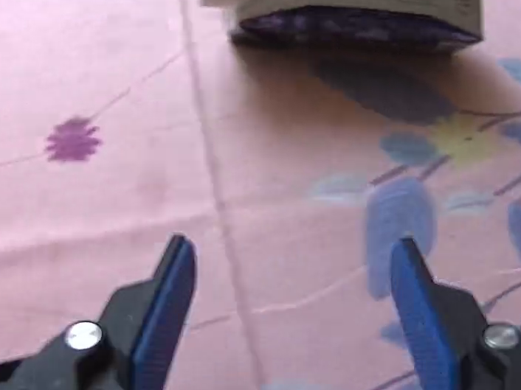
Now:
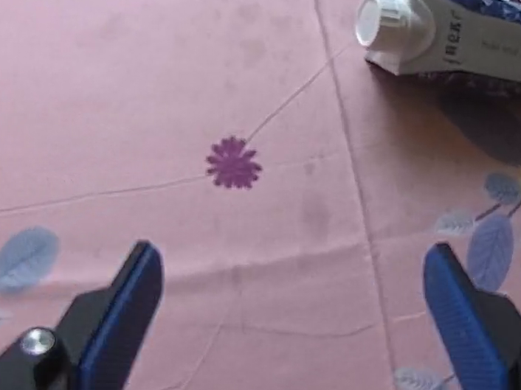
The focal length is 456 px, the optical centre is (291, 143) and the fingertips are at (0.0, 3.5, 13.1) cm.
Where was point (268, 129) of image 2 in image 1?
[114, 108]
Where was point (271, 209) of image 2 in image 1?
[105, 180]
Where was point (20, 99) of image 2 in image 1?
out of view
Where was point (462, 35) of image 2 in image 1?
out of view
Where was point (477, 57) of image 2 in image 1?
out of view
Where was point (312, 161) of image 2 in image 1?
[157, 133]
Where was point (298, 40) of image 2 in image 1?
[159, 34]
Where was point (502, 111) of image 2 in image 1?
[400, 75]
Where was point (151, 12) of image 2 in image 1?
[30, 29]
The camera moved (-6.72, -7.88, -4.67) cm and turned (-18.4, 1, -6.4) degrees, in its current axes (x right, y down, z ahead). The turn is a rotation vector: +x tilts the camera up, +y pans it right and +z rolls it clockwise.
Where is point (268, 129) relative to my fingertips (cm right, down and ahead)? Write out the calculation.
In image 1: (114, 108)
Lens distortion: small
Without the rotation = (114, 108) rotated by (18.4, -1, 6.4) degrees = (103, -72)
Disparity in y = -72 - 129 = -201 px
Pixels from centre = -72 - 143 = -215 px
Depth = (focal length * move down - pixels from centre * move ahead) / disparity = (456 * (-7.88) - (-215) * (-4.67)) / (-201) = (-3593.28 - 1004.05) / (-201) = -4597.33 / (-201) = 22.9 cm
Right of the camera = (x - centre x) * depth / focal length = (268 - 291) * 22.9 / 456 = -1.2 cm
Down from the camera = (y - centre y) * depth / focal length = (129 - 143) * 22.9 / 456 = -0.7 cm
Offset = (right, down, depth) - fingertips = (-1.2, -0.7, 22.9) - (0.0, 3.5, 13.1) = (-1.2, -4.2, 9.8) cm
Is that point where the fingertips would close? no
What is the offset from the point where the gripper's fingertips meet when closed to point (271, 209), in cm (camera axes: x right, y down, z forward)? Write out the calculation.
In image 1: (105, 180)
Lens distortion: significant, but it mostly cancels in the depth
Without the rotation = (105, 180) rotated by (18.4, -1, 6.4) degrees = (94, 9)
Disparity in y = 9 - 209 = -200 px
Pixels from centre = 9 - 143 = -134 px
Depth = (focal length * move down - pixels from centre * move ahead) / disparity = (456 * (-7.88) - (-134) * (-4.67)) / (-200) = (-3593.28 - 625.78) / (-200) = -4219.06 / (-200) = 21.1 cm
Right of the camera = (x - centre x) * depth / focal length = (271 - 291) * 21.1 / 456 = -0.9 cm
Down from the camera = (y - centre y) * depth / focal length = (209 - 143) * 21.1 / 456 = 3.1 cm
Offset = (right, down, depth) - fingertips = (-0.9, 3.1, 21.1) - (0.0, 3.5, 13.1) = (-0.9, -0.4, 8.0) cm
Is that point where the fingertips would close? no
